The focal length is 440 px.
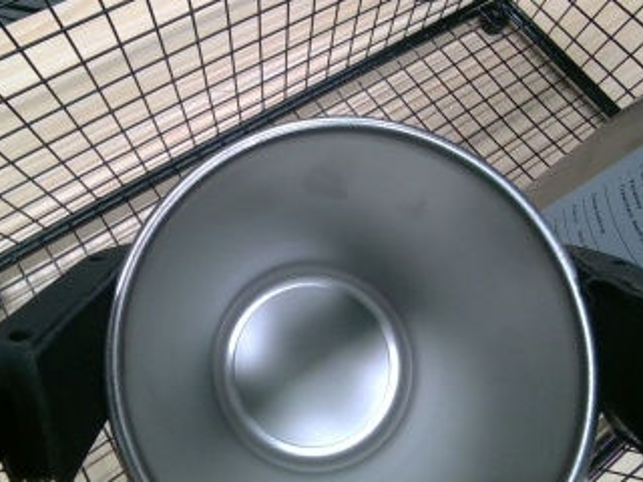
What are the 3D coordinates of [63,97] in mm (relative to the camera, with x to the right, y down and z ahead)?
(-129, -72, 212)

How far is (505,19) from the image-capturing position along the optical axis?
0.249 metres

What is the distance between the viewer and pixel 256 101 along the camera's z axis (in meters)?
0.218

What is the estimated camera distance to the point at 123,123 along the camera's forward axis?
21.0cm

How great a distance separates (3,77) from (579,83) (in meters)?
0.301

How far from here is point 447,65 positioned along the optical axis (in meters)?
0.239

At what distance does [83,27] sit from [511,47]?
0.234 meters

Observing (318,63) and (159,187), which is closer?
(159,187)

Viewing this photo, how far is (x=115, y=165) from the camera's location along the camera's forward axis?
7.95 inches

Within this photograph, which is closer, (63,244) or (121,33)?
(63,244)

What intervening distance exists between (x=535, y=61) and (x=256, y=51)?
0.505 ft

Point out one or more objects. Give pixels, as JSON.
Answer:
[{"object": "small steel cup", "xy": [354, 310]}]

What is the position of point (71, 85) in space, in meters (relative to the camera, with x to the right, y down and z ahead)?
(-0.126, -0.078, 0.215)

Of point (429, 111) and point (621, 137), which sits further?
point (429, 111)

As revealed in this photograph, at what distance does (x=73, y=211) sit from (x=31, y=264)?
2.8 centimetres

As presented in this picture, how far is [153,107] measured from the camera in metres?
0.214

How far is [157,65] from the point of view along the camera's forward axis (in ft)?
0.729

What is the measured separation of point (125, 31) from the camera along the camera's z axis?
9.00 inches
